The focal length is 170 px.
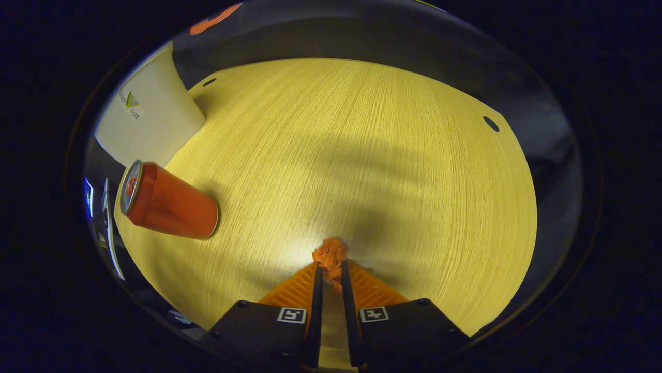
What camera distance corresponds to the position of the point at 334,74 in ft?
0.891

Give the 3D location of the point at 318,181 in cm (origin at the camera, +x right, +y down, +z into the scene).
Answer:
(-1.4, -1.3, 17.9)

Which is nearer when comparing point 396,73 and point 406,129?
point 406,129

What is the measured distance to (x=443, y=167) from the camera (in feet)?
0.588

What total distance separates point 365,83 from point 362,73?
5.9 centimetres

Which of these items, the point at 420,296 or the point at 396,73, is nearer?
the point at 420,296

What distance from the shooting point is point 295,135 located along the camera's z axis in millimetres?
203

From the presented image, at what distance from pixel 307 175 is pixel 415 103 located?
0.239 m

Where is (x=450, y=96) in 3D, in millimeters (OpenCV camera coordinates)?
(279, -252, 250)

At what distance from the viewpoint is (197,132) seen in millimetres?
227

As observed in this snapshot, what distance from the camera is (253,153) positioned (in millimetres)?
196

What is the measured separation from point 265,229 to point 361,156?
142mm

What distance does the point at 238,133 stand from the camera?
0.697 feet

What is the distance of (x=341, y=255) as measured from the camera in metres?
0.137

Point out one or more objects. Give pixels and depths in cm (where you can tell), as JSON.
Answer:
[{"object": "garbage bin", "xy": [150, 118]}, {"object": "crumpled paper", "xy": [330, 257], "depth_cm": 13.1}, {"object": "wooden desktop", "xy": [362, 156], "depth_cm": 18.8}, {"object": "pop can", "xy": [168, 202]}]

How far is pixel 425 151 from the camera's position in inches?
7.42

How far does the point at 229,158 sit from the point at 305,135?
0.373ft

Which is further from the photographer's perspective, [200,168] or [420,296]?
[200,168]
